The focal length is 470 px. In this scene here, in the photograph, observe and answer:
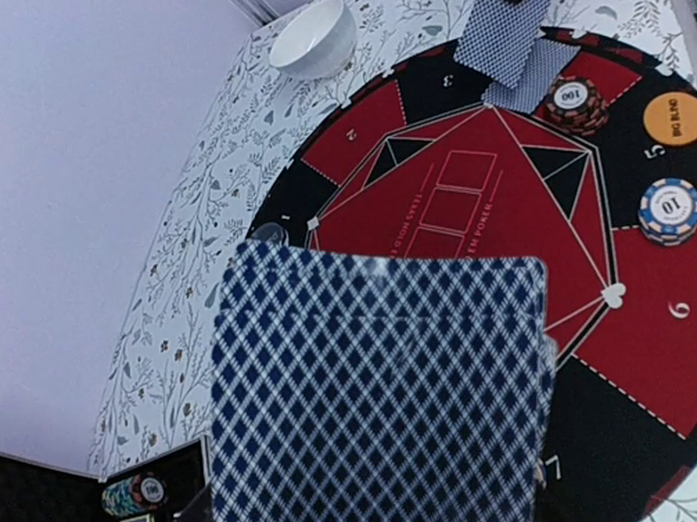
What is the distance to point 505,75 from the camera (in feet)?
1.155

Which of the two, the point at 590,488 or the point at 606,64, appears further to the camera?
the point at 606,64

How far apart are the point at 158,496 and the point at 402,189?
1.273ft

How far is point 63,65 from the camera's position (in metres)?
0.569

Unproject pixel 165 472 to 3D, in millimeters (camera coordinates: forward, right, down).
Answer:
(421, -186, 213)

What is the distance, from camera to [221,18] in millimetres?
788

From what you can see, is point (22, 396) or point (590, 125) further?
point (22, 396)

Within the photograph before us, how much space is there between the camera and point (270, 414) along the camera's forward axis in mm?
71

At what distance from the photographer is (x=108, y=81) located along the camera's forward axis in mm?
630

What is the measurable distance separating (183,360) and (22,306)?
0.834 feet

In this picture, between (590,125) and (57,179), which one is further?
(57,179)

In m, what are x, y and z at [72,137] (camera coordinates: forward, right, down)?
(0.589, -0.400, -0.174)

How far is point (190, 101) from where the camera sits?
74.7 centimetres

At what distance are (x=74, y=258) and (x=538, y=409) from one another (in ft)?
2.201

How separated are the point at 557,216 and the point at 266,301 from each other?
0.924 ft

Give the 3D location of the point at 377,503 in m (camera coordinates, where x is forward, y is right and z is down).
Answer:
(0.068, 0.004, 0.038)

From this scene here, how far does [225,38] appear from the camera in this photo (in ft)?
2.619

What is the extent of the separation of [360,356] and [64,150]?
0.675 meters

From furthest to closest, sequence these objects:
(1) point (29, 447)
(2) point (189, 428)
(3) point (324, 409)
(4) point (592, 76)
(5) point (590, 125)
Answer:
1. (1) point (29, 447)
2. (2) point (189, 428)
3. (4) point (592, 76)
4. (5) point (590, 125)
5. (3) point (324, 409)

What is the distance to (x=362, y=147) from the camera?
0.465 metres

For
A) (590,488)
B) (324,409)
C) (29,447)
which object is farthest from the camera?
(29,447)

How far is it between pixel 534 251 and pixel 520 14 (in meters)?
0.193

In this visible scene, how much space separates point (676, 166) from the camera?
259mm
